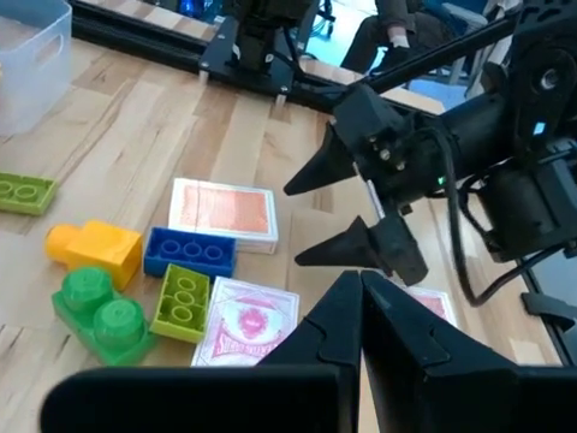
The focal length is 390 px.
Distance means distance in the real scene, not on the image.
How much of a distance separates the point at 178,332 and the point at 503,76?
292mm

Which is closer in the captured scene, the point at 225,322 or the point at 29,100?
the point at 225,322

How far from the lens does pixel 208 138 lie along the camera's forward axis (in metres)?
0.45

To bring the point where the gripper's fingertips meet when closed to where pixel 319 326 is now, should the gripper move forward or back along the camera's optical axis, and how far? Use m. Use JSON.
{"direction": "back", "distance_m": 0.037}

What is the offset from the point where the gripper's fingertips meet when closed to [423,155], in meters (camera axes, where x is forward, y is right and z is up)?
(0.174, 0.079, 0.065)

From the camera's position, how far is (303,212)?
1.327 feet

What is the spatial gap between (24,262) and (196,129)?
228 millimetres

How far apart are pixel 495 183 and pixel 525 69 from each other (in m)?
0.08

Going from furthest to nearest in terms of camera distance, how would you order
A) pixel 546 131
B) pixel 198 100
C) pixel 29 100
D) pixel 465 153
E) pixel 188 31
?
1. pixel 188 31
2. pixel 198 100
3. pixel 29 100
4. pixel 465 153
5. pixel 546 131

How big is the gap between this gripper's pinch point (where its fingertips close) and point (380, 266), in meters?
0.20

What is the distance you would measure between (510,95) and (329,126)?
0.511 ft

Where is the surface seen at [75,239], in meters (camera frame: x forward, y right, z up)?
(0.279, -0.144, -0.016)

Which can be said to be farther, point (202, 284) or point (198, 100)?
point (198, 100)

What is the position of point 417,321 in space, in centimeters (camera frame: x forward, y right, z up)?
(7.1, 2.4, -2.0)

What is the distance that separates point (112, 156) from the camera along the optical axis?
0.39 metres

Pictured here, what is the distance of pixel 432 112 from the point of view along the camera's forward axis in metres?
0.65

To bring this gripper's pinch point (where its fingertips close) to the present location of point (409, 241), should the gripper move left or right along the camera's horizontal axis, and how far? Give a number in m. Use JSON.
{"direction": "right", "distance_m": 0.062}

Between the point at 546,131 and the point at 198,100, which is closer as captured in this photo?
the point at 546,131

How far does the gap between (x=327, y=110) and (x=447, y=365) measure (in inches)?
21.33

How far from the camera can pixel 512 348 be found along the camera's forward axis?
342 millimetres

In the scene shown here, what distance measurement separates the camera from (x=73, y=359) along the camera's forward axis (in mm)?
254

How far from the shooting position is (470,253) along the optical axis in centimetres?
42.7

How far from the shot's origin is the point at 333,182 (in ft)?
1.27

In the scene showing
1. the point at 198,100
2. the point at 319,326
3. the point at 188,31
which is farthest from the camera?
the point at 188,31

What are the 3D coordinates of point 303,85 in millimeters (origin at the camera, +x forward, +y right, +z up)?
(566, 23, 189)

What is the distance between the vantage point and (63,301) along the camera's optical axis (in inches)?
10.05

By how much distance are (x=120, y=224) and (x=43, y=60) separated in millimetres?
176
